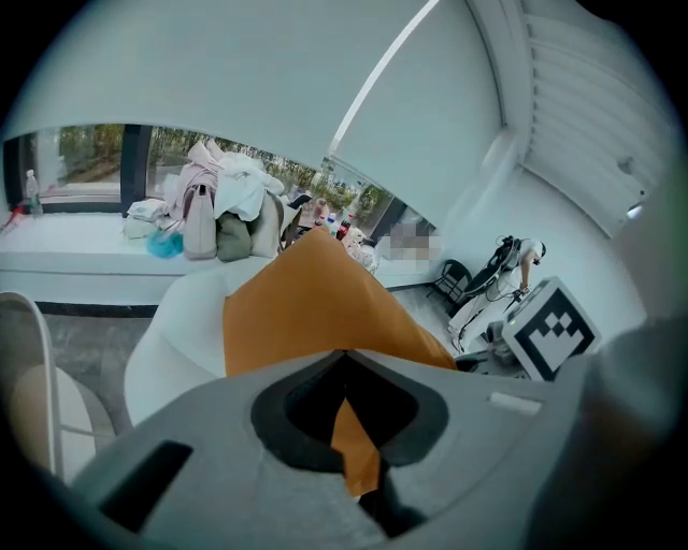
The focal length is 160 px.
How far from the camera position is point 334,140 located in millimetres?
640

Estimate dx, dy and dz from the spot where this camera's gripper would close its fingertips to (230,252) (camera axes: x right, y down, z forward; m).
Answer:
(-0.420, -0.118, 0.409)

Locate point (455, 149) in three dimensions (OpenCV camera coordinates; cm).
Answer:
(96.2, -105.1, 104.7)

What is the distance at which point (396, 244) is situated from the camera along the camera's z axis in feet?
4.602

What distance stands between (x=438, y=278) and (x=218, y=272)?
2975 millimetres

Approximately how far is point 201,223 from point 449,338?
7.932 feet

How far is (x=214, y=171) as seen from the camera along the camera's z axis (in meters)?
0.414

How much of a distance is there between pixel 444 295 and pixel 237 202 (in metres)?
3.058

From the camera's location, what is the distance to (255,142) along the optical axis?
485 millimetres

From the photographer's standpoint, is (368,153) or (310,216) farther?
(310,216)

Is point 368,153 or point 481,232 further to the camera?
point 481,232

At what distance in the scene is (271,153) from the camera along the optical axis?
0.548 meters

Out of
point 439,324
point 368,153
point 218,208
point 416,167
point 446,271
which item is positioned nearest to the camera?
point 218,208

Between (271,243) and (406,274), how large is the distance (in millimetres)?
1520

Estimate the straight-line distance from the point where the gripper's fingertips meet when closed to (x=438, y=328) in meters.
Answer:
2.124

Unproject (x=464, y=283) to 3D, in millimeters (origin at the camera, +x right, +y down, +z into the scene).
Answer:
(1931, 196, 2247)

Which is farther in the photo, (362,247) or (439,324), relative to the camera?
(439,324)

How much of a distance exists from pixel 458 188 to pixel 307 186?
1.601 m

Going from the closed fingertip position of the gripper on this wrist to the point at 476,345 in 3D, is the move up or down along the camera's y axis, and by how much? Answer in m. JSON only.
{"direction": "down", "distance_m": 1.073}

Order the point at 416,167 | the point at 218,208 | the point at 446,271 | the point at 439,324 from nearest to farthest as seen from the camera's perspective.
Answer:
the point at 218,208
the point at 416,167
the point at 439,324
the point at 446,271

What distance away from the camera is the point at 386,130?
708 mm

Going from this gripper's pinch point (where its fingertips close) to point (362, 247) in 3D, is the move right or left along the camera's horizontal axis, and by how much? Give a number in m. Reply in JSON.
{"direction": "right", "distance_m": 0.150}

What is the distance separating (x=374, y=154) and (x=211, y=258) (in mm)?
940

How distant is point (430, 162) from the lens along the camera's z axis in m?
1.028

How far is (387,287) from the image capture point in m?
1.674

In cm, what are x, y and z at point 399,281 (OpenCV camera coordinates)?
(61.9, 12.5, 176.3)

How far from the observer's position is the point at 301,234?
92.1 cm
